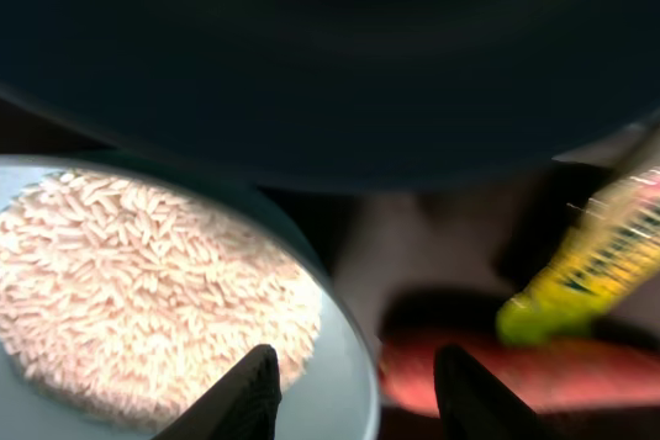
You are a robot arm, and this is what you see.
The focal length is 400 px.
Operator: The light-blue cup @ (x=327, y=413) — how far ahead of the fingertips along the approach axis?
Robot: 1.9 centimetres
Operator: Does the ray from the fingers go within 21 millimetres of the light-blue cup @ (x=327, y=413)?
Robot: no
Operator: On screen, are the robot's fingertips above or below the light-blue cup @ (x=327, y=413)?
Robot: above
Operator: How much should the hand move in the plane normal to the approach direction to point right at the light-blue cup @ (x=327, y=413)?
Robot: left by 0.9 centimetres; down by 4.2 centimetres
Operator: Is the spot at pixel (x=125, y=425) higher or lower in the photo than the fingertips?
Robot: lower
